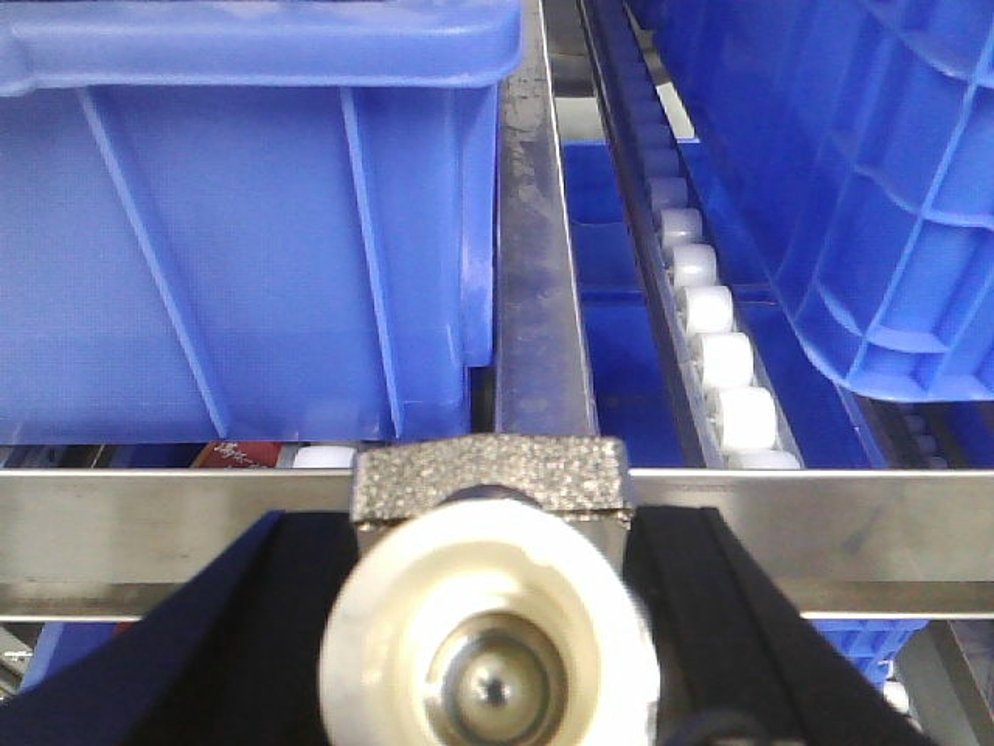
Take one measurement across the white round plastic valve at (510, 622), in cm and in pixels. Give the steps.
Real size: about 3.3 cm
Opposite edges: (330, 622), (643, 622)
Size in the image = 643 - 330 = 313 px
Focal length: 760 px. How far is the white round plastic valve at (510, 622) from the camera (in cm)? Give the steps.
Distance from the camera = focal length * real size / size in the image = 760 * 3.3 / 313 = 8.0 cm
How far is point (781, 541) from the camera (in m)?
0.27
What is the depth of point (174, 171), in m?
0.22
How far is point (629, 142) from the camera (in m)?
0.48
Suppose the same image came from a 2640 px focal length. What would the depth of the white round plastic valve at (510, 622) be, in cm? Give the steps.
Distance from the camera = focal length * real size / size in the image = 2640 * 3.3 / 313 = 27.8 cm
